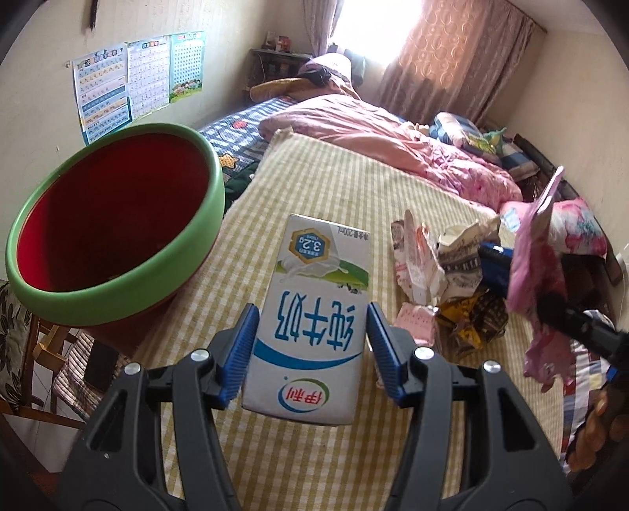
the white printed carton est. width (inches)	2
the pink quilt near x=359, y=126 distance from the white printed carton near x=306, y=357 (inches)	41
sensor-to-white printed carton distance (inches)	4
